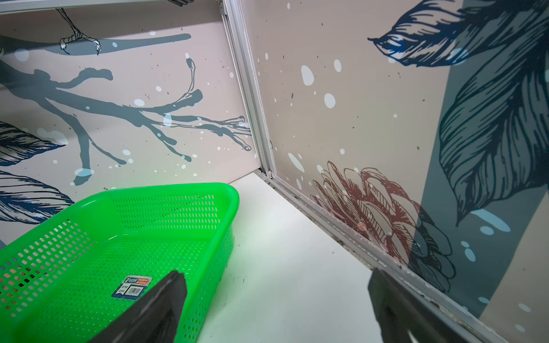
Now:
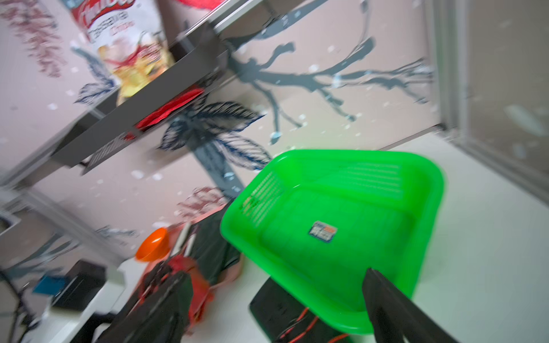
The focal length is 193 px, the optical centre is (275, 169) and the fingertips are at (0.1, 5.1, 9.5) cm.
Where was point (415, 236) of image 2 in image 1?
[203, 252]
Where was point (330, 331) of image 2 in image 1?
out of view
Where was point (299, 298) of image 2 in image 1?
out of view
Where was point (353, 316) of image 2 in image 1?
out of view
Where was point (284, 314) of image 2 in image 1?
out of view
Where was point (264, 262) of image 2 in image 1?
out of view
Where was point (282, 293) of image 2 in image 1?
out of view
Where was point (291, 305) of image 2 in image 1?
out of view
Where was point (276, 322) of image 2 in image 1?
out of view
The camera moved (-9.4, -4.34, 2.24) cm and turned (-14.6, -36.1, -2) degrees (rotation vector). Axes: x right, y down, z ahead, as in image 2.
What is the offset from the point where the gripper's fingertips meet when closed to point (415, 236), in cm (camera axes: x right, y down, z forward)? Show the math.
Match in image 1: (203, 252)
Lens distortion: small
Corrected for the turn = (203, 252) rotated by (14.6, 36.1, 2) degrees = (328, 195)
Parallax in x = 328 - 415 = -87 px
Pixels from centre = 328 - 275 = 53 px
Depth = (focal length × move right - pixels from centre × move ahead) / parallax = (193 × (-9.4) - 53 × 2.24) / (-87) = (-1814.2 - 118.72) / (-87) = -1932.92 / (-87) = 22.2 cm
Right of the camera ≈ 16.2 cm
Down from the camera ≈ 7.2 cm
From the fingertips = (right, down, depth) - fingertips = (16.2, 7.2, 22.2) - (0.1, 5.1, 9.5) = (16.1, 2.1, 12.7) cm
Between the fingers? no
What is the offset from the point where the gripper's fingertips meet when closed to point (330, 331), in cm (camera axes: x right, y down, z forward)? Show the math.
Match in image 1: out of view, so can't triangulate
Estimated depth ≈ 24.4 cm
Right of the camera ≈ 7.0 cm
Down from the camera ≈ 19.2 cm
From the fingertips = (right, down, depth) - fingertips = (7.0, 19.2, 24.4) - (0.1, 5.1, 9.5) = (6.9, 14.1, 14.9) cm
Between the fingers? no
